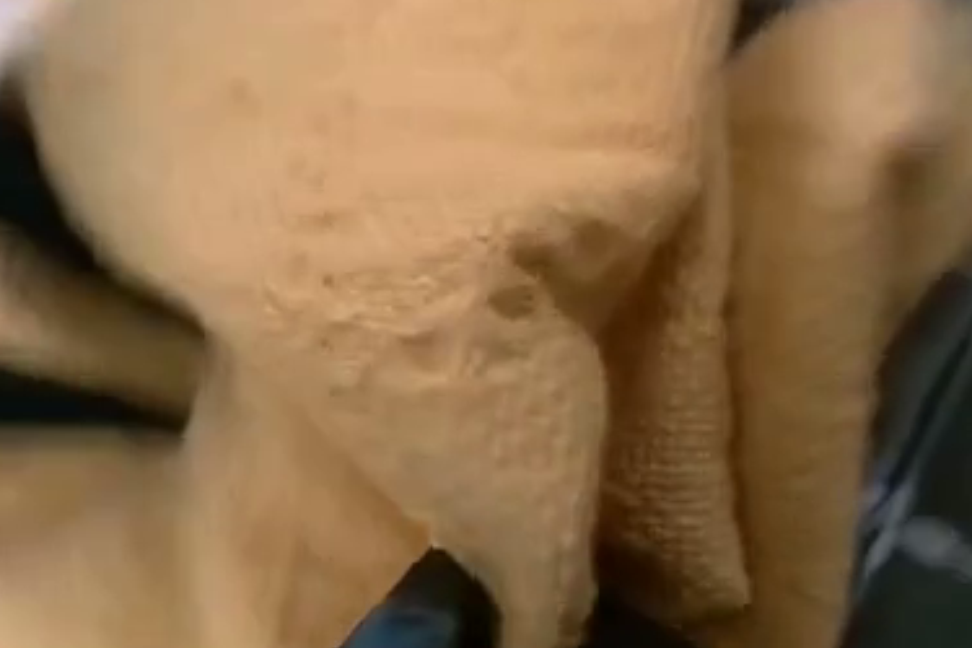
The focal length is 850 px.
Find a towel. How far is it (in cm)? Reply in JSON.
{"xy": [548, 242], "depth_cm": 9.0}
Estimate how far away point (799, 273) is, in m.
0.104
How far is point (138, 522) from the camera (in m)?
0.168
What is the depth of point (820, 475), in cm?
10.6
